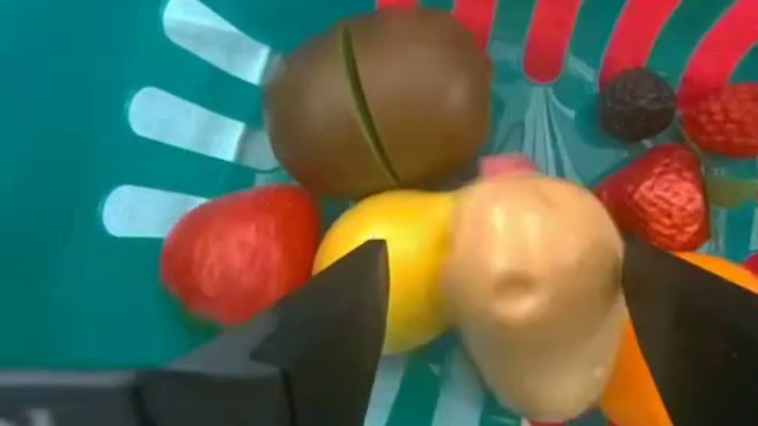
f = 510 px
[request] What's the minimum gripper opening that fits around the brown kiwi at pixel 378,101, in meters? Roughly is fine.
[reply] Approximately 0.06 meters
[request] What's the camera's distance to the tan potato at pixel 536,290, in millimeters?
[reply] Approximately 104 millimeters
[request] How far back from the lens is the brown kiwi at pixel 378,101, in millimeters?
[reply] Approximately 128 millimeters
